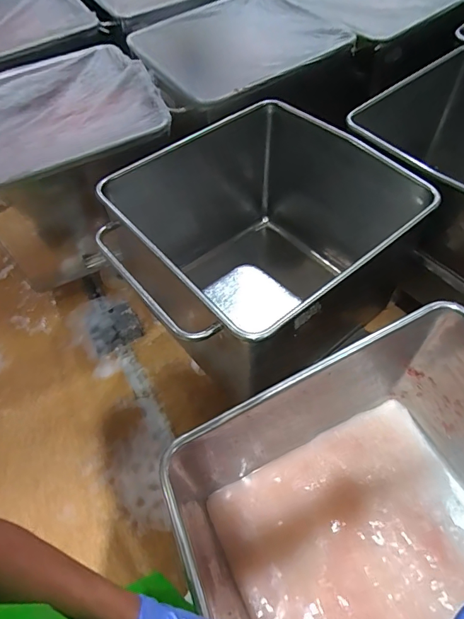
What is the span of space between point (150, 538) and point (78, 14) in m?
1.78

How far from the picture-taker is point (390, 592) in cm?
87.4

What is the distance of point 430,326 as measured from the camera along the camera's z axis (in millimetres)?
806

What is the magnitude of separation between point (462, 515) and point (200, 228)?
105.4cm

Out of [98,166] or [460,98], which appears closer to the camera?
[98,166]

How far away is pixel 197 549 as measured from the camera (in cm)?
73.0

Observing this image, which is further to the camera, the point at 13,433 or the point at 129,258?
the point at 13,433

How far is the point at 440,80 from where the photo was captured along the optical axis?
4.199 feet

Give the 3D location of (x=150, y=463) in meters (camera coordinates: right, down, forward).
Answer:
(-0.242, 0.458, 1.220)

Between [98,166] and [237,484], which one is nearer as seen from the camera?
[237,484]

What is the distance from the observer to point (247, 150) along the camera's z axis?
1.29 meters

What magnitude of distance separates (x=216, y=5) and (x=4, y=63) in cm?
80.3

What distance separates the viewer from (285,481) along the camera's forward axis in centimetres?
101.4

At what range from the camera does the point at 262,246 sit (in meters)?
1.49

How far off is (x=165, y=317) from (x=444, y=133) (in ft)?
4.16

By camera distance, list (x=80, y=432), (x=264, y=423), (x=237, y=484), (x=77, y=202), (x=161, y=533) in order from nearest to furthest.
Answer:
(x=264, y=423) → (x=237, y=484) → (x=161, y=533) → (x=80, y=432) → (x=77, y=202)

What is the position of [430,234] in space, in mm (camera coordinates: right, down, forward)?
(549, -207, 1139)

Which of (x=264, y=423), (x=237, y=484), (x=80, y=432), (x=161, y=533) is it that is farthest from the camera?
(x=80, y=432)

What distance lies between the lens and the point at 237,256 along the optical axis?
1447mm

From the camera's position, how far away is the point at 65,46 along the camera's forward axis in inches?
52.57

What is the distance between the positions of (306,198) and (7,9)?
1274mm

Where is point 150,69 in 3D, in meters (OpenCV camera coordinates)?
(-0.254, -0.749, 1.279)

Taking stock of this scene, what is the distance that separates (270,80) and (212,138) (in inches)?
10.95
